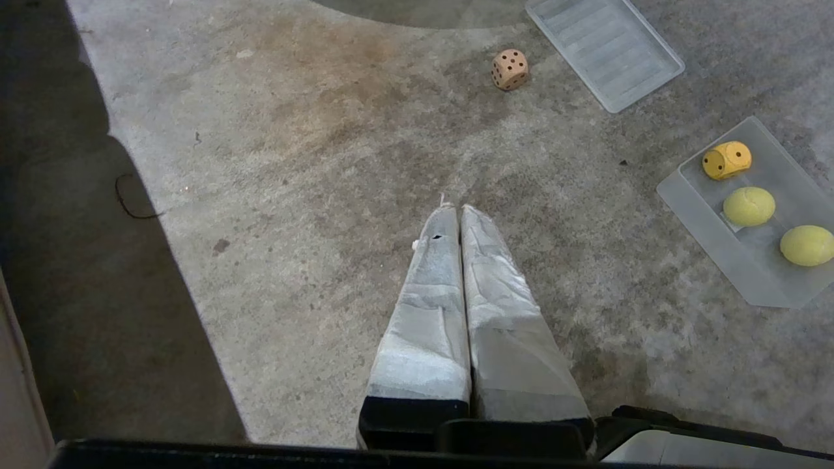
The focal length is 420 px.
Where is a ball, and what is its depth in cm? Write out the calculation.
Pixel: (748, 204)
Opposite edges: (749, 187), (749, 226)
Apparent span = 226 - 187 = 39 px
Actual span ≈ 6.3 cm
Depth = focal length × actual span / apparent span = 420 × 6.3 / 39 = 67.8 cm
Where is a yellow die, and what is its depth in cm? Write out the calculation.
Pixel: (728, 158)
Opposite edges: (721, 144), (732, 175)
Apparent span = √((732 - 721)² + (175 - 144)²) = 33 px
Actual span ≈ 5.5 cm
Depth = focal length × actual span / apparent span = 420 × 5.5 / 33 = 70.0 cm
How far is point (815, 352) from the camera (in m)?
0.681
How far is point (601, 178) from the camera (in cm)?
72.7
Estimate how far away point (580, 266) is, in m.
0.686
